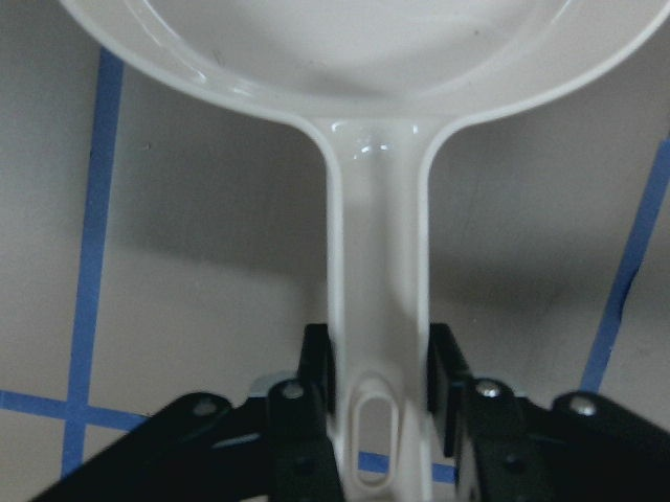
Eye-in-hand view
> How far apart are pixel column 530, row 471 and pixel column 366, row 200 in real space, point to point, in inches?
3.7 in.
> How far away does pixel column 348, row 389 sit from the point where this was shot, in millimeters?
148 mm.
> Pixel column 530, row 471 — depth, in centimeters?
8.1 cm.
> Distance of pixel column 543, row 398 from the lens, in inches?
9.0 in.
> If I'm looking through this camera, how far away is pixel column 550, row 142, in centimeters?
21.4 cm.
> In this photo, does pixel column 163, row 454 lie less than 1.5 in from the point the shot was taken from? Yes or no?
No.
